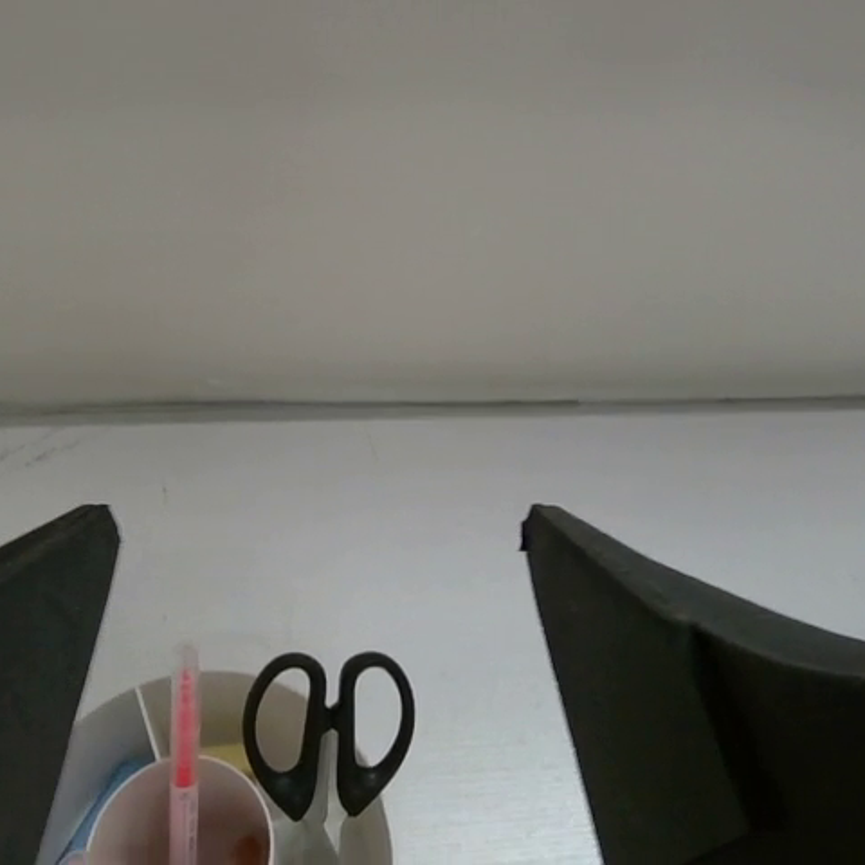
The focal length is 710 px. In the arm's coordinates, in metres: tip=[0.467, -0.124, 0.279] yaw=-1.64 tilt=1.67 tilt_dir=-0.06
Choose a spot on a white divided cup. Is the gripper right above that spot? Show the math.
White divided cup: at (375, 833)
Going straight down, the gripper lands at: (317, 775)
Error right in the picture ≈ 0.023 m
Error up in the picture ≈ -0.013 m
Picture right, in the arm's axes = (cos(yaw), sin(yaw)) = (cos(-1.64), sin(-1.64)) = (-0.069, -0.998)
Picture up, in the arm's axes = (-sin(yaw), cos(yaw)) = (0.998, -0.069)
Move = error right × picture right + error up × picture up = 0.023 × (-0.069, -0.998) + (-0.013) × (0.998, -0.069) = (-0.015, -0.022) m
Goal = tip + move = (0.467, -0.124) + (-0.015, -0.022) = (0.452, -0.146) m
Length of the move = √((-0.015)² + (-0.022)²) = 0.027 m
Lined up (within 0.02 m)? 0.027 ≥ 0.02, so no
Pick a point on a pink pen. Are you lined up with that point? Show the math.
Pink pen: at (186, 743)
Going straight down, the gripper lands at: (317, 775)
Error right in the picture ≈ -0.045 m
Error up in the picture ≈ 0.005 m
Picture right, in the arm's axes = (cos(yaw), sin(yaw)) = (cos(-1.64), sin(-1.64)) = (-0.069, -0.998)
Picture up, in the arm's axes = (-sin(yaw), cos(yaw)) = (0.998, -0.069)
Move = error right × picture right + error up × picture up = -0.045 × (-0.069, -0.998) + 0.005 × (0.998, -0.069) = (0.008, 0.045) m
Goal = tip + move = (0.467, -0.124) + (0.008, 0.045) = (0.475, -0.079) m
Length of the move = √(0.008² + 0.045²) = 0.046 m
Lined up (within 0.02 m)? 0.046 ≥ 0.02, so no
